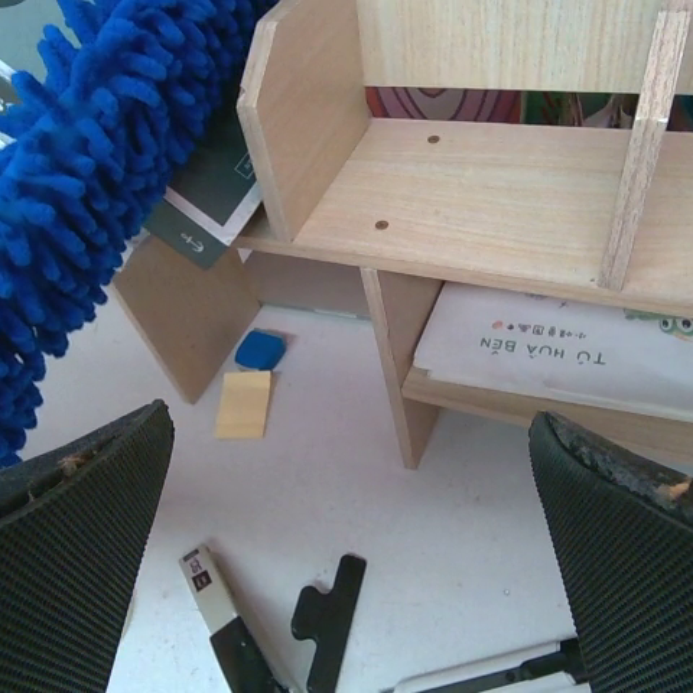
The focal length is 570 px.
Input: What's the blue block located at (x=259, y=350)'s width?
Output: Side to side, the width of the blue block located at (x=259, y=350) is about 53mm.
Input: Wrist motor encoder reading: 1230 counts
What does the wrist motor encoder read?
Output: The wrist motor encoder reads 1230 counts.
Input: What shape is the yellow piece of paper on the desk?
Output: It is a rectangle.
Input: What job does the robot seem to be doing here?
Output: It seems to be dusting a desktop shelf.
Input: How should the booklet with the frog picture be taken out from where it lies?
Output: Grip it lightly by its front edge and slide it straight out so the pages don't bend.
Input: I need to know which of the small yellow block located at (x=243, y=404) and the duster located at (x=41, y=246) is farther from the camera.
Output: In terms of distance to the camera, between the small yellow block located at (x=243, y=404) and the duster located at (x=41, y=246) the larger belongs to the small yellow block.
